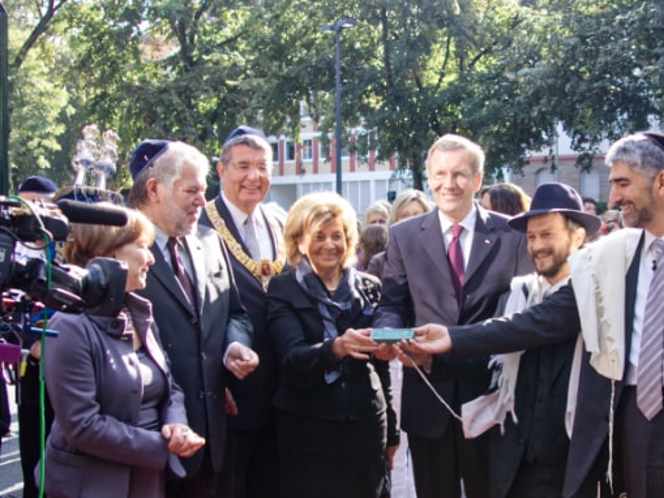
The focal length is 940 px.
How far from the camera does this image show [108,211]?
264 cm

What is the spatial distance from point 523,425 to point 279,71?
2487cm

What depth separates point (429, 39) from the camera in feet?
86.6

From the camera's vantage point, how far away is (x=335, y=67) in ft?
87.6

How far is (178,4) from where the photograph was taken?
27323 millimetres

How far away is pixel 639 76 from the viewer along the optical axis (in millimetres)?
21629

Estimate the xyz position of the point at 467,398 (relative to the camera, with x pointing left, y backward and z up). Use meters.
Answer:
(-0.60, -4.12, -0.66)

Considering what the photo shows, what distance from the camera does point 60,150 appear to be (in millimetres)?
43317

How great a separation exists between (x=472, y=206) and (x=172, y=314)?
1489mm

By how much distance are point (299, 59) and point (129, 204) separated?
24191 millimetres

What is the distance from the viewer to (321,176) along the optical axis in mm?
61597

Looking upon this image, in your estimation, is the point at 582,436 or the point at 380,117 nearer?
the point at 582,436

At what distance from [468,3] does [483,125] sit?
3819 millimetres

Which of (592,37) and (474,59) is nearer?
(592,37)

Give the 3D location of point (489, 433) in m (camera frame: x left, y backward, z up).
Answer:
(-0.69, -4.07, -0.81)

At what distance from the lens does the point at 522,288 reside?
13.2 feet

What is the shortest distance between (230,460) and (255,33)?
81.7ft

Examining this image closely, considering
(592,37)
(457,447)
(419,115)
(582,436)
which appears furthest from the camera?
(419,115)

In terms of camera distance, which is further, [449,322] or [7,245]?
[449,322]

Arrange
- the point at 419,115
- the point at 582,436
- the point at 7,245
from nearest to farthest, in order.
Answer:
1. the point at 7,245
2. the point at 582,436
3. the point at 419,115

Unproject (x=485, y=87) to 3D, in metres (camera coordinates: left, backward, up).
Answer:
(-4.08, -24.93, 4.25)

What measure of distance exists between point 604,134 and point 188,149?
2095 centimetres

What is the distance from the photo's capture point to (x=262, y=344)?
178 inches
